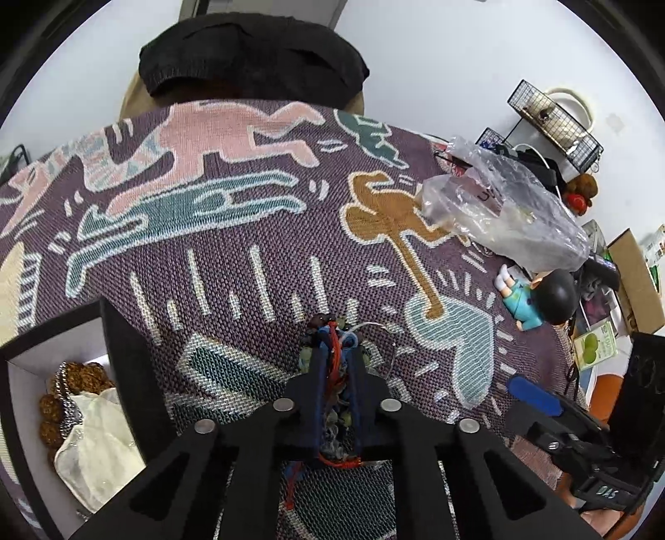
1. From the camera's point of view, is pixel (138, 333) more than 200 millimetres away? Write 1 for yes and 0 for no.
0
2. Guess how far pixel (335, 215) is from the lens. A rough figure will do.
roughly 23 centimetres
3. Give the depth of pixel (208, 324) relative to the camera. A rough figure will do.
roughly 15 centimetres
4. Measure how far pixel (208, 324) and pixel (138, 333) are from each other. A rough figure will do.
roughly 5 centimetres
